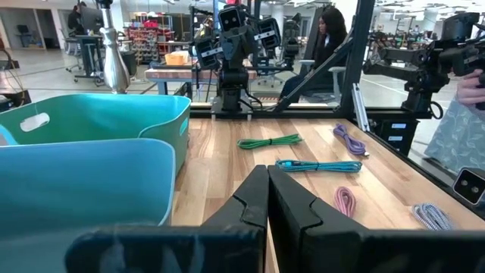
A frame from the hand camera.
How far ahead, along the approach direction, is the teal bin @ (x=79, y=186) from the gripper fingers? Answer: 16.0 cm
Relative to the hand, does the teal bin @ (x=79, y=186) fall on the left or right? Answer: left
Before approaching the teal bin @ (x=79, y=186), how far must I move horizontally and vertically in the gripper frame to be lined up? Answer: left by 21.0 cm and down by 9.9 cm
